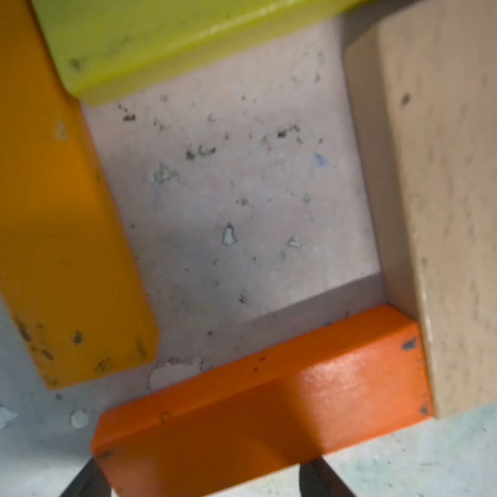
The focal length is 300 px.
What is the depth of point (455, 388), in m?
0.079
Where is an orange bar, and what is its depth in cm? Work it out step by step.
Position in the image: (274, 406)
Opposite edges: (103, 469), (424, 355)
Size in pixels = sqrt((424 - 103)**2 + (469 - 355)**2) = 341 px
Real size ~ 8.7 cm
Depth = focal length * real size / size in pixels = 300 * 8.7 / 341 = 7.7 cm
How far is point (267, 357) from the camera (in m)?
0.084
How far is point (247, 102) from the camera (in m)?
0.068
